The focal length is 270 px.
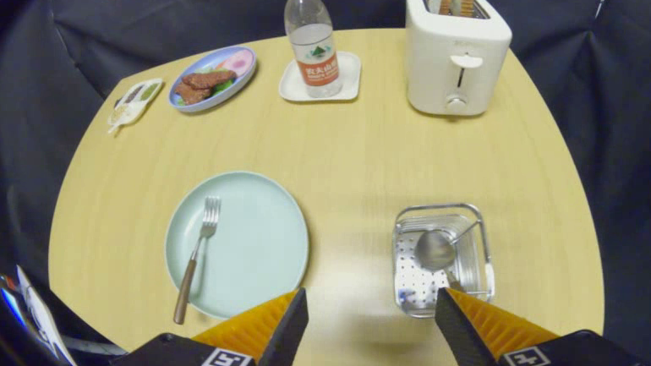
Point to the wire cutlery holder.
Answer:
(442,256)

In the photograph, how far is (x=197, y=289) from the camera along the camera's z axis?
304 millimetres

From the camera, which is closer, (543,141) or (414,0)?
(414,0)

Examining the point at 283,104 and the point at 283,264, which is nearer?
the point at 283,264

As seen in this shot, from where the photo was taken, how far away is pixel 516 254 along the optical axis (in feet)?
0.834

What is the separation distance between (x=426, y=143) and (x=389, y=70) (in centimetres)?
19.1

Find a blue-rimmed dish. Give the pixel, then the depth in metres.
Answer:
(216,79), 0.473 metres

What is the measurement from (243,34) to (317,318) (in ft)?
2.539

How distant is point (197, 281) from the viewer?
311mm

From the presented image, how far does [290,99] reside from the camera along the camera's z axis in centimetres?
43.5

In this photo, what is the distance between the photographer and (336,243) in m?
0.313

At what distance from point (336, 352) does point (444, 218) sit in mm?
207

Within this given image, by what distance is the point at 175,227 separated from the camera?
0.339 meters

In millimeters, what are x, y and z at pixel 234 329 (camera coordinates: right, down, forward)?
(-43, 72, 98)

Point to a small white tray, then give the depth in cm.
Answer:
(347, 79), 43.7 cm

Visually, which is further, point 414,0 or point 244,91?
point 244,91

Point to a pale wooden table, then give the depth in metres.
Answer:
[348, 145], 0.379 metres

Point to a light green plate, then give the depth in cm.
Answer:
(248, 239), 33.0 cm

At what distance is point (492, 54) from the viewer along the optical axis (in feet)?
0.765

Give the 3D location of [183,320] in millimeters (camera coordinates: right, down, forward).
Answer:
(-178, 183, 246)

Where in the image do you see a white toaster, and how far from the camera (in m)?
[457, 60], 0.247 m

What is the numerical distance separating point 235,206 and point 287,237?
0.093 meters

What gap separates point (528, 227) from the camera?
26.5 centimetres
